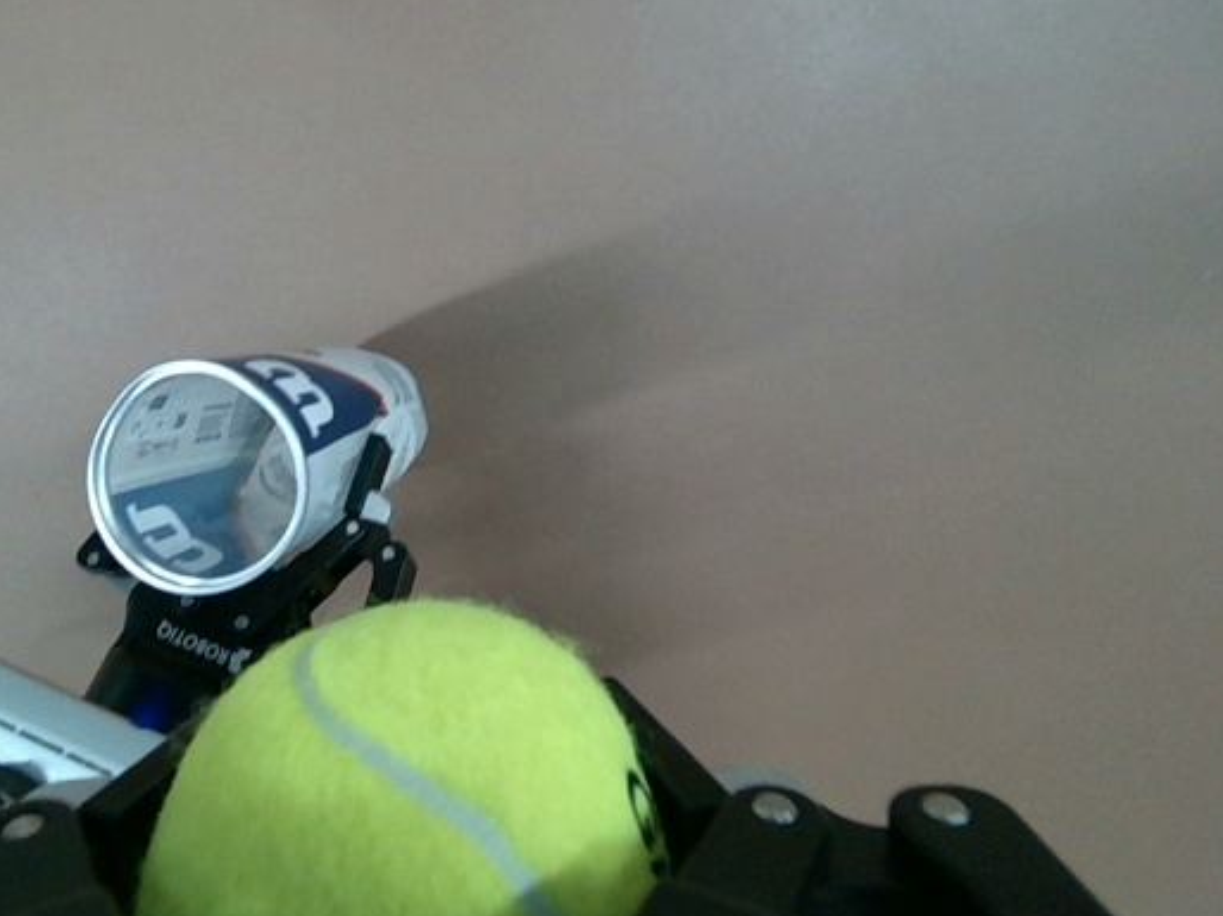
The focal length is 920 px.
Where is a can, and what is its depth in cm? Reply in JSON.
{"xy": [224, 458], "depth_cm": 37.5}
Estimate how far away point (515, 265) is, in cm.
47.7
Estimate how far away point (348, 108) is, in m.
0.469
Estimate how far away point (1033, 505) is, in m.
0.476
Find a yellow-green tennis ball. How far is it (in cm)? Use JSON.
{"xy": [419, 767], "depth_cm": 9.4}
